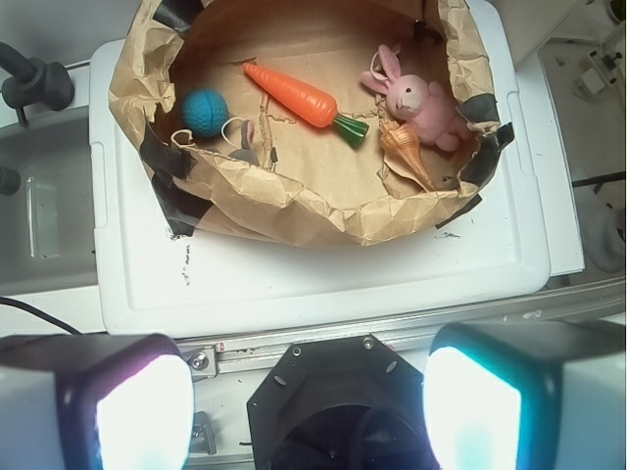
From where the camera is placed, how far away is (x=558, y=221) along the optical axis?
0.292m

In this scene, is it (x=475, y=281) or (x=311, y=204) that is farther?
(x=475, y=281)

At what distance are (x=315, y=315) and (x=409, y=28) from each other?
27.4 centimetres

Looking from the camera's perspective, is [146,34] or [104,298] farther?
[104,298]

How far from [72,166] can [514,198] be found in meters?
0.432

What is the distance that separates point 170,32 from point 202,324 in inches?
9.05

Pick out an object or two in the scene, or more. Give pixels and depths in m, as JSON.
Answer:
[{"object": "orange toy carrot", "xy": [293, 92], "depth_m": 0.284}, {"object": "teal ball", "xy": [203, 112], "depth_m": 0.266}, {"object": "pink plush bunny", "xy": [416, 103], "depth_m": 0.263}, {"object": "seashell", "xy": [406, 151], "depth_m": 0.266}]

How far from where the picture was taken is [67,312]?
29.5 centimetres

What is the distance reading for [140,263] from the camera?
0.959ft

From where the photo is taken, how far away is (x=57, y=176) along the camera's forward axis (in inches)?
12.28

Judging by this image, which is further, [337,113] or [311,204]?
[337,113]

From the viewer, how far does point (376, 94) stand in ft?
0.966

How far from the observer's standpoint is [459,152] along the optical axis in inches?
10.61

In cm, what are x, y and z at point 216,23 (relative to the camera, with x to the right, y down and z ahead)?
(-7.4, -19.4, 28.0)

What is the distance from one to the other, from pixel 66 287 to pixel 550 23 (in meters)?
0.485

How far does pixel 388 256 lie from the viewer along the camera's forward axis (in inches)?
11.45

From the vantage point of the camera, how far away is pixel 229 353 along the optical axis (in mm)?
286

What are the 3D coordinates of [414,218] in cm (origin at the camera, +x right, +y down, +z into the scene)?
(7.2, -1.3, 19.7)
